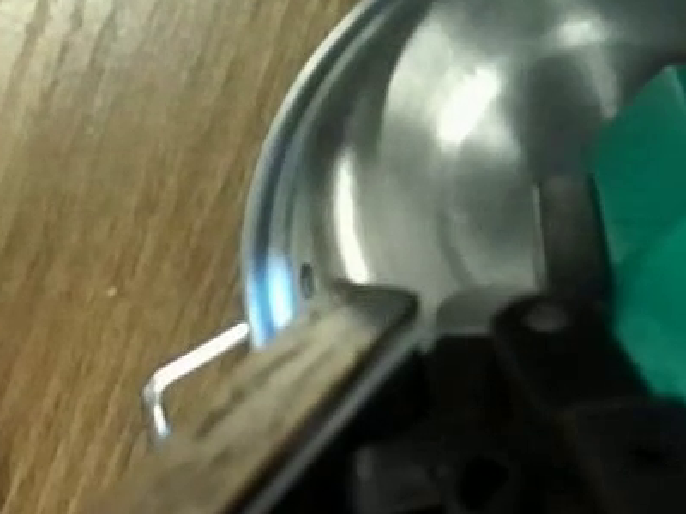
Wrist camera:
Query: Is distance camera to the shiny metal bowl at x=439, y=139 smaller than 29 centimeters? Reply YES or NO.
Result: YES
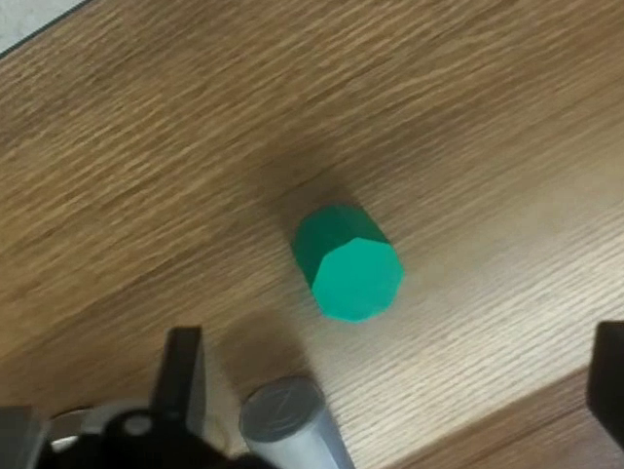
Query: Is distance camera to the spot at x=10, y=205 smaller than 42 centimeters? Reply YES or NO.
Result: YES
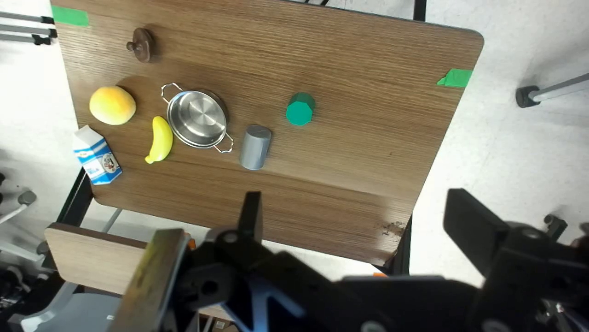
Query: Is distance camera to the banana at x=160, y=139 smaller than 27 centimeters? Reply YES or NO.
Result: NO
